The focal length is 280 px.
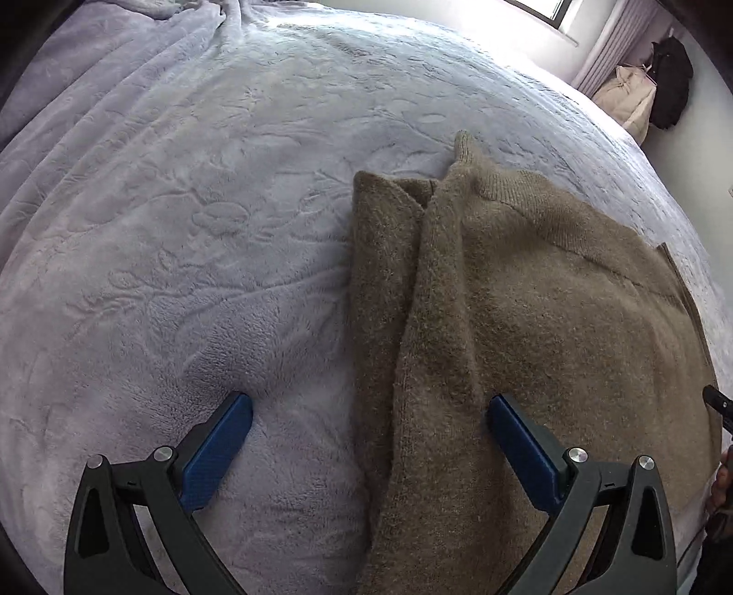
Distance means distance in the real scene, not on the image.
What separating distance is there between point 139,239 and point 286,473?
15.1 cm

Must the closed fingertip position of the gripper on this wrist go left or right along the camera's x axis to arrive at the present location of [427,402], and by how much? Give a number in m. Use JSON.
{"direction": "right", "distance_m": 0.022}

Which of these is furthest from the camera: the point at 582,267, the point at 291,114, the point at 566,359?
the point at 291,114

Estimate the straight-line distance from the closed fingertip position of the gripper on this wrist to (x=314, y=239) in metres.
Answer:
0.077

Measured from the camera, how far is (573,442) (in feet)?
0.328

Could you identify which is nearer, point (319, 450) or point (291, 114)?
point (319, 450)

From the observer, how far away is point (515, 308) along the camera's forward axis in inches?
4.84

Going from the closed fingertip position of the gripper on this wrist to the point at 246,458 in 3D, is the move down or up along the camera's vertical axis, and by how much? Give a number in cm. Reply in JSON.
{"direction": "down", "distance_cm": 2.3}

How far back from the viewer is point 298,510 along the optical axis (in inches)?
3.37

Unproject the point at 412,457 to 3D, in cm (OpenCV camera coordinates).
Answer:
(1.6, 5.2, 8.9)

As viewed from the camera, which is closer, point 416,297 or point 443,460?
point 443,460

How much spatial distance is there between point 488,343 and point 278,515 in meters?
0.113

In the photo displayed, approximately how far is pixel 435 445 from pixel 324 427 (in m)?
0.043

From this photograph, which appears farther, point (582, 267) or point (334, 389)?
point (582, 267)

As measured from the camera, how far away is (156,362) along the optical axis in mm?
99

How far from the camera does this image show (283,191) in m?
0.152

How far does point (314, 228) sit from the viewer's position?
0.143 m

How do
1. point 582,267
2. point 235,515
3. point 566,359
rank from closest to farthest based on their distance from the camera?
point 235,515, point 566,359, point 582,267

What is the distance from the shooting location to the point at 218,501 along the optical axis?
80mm

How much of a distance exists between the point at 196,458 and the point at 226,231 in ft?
0.375

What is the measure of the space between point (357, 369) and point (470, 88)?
39.3 centimetres

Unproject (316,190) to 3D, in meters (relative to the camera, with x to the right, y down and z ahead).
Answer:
(-0.031, -0.071, 0.155)

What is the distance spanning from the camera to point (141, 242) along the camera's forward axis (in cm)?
12.2

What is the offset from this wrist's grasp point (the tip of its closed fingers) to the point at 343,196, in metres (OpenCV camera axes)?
(-0.014, -0.102, 0.025)

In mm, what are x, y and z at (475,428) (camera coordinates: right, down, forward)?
(42, 47, 99)

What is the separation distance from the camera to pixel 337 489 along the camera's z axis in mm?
92

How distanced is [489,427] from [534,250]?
11.0 cm
